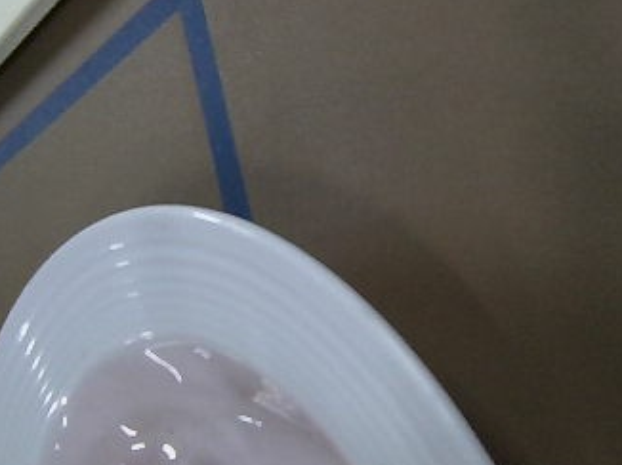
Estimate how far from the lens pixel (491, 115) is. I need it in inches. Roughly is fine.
7 inches
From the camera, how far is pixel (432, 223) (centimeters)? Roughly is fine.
19 centimeters
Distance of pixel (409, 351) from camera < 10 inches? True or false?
true
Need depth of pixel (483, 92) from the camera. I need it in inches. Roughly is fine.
7 inches
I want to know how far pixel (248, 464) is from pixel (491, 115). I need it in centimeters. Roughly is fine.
10 centimeters
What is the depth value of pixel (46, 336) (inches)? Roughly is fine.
10 inches
